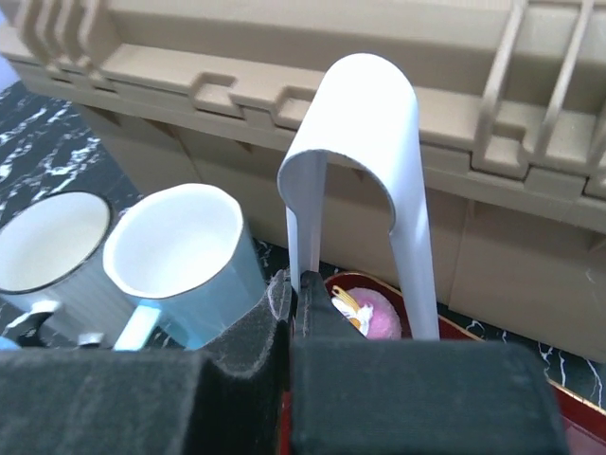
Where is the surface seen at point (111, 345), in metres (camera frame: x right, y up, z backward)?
(-0.146, -0.090, -0.316)

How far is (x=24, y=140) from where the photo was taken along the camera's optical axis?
547mm

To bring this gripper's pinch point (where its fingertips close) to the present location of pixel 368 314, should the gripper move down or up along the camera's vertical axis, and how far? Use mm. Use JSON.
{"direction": "down", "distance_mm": 39}

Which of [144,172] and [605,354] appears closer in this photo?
[605,354]

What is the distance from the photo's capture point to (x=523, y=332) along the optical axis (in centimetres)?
26.4

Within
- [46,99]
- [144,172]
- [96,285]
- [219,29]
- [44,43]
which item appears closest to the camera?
[219,29]

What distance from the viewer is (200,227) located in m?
0.257

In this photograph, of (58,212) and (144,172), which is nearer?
(58,212)

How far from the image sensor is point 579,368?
0.258 meters

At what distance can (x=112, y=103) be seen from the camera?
24.9cm

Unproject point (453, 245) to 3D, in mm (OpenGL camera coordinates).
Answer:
(86, -11, -230)

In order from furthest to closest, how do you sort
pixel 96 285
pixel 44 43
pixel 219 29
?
pixel 96 285
pixel 44 43
pixel 219 29

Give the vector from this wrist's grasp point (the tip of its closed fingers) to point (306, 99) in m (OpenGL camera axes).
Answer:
(0.003, 0.076, -0.034)

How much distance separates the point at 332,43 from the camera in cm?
16.8

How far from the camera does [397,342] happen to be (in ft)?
0.110

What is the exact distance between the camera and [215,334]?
257 mm

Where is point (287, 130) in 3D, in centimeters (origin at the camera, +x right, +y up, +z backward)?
(-0.7, 4.5, -19.2)

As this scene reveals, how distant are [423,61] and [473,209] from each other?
0.079m

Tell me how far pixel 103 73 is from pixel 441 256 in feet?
0.716

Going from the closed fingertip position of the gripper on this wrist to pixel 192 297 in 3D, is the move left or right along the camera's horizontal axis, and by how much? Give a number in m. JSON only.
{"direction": "left", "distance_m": 0.057}

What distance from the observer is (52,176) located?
0.488 meters

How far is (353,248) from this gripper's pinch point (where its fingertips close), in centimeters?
14.4

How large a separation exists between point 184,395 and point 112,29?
241 mm

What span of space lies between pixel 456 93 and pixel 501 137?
24mm

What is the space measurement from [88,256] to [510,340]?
28.6cm

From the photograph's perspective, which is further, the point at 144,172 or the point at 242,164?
the point at 144,172
